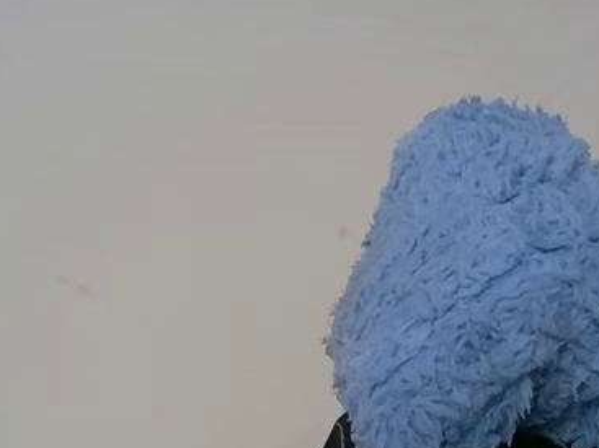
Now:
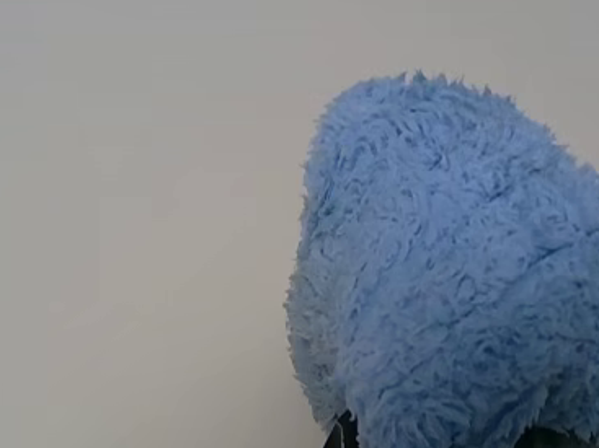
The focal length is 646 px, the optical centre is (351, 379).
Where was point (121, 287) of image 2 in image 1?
out of view
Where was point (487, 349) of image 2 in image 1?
moved
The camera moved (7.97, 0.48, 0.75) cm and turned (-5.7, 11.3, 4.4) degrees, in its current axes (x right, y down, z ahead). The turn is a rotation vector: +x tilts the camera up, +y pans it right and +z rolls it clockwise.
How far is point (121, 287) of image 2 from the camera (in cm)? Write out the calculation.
In image 1: out of view, so can't triangulate
Depth ≈ 13.6 cm
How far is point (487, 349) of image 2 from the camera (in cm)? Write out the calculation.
In image 1: it moved, so can't triangulate
Depth ≈ 8.6 cm
